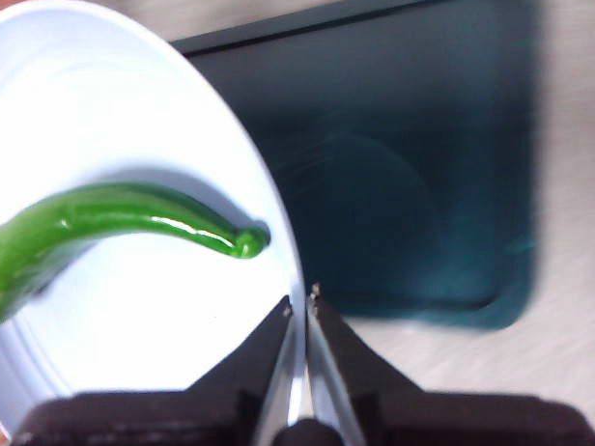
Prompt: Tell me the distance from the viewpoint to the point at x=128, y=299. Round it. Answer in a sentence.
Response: The point at x=128, y=299 sits 17 cm from the camera.

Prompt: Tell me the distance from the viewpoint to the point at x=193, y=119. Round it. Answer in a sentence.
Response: The point at x=193, y=119 sits 14 cm from the camera.

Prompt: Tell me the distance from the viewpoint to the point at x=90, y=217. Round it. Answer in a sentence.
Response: The point at x=90, y=217 sits 15 cm from the camera.

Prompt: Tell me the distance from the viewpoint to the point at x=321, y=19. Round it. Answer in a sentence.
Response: The point at x=321, y=19 sits 23 cm from the camera.

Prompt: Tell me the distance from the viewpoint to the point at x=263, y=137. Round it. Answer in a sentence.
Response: The point at x=263, y=137 sits 25 cm from the camera.

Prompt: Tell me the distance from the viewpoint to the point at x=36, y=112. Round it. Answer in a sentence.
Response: The point at x=36, y=112 sits 16 cm from the camera.

